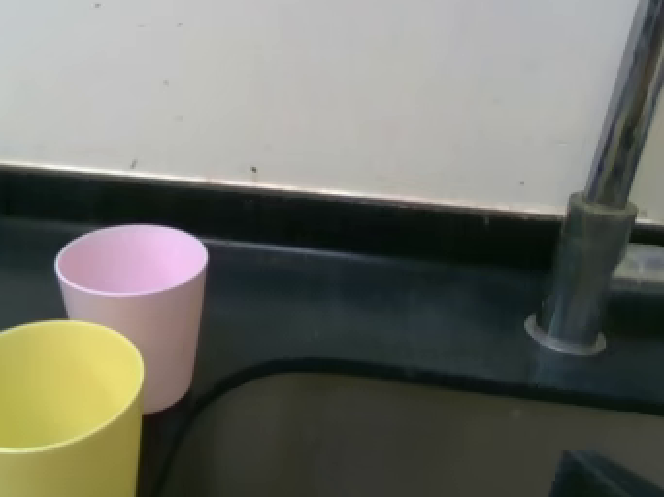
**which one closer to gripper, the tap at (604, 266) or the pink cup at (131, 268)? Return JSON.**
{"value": "pink cup"}

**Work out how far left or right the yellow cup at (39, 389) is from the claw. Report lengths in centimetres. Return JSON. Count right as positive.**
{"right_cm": -9.1}

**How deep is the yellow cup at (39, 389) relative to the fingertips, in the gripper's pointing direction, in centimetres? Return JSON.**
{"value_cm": 14.1}

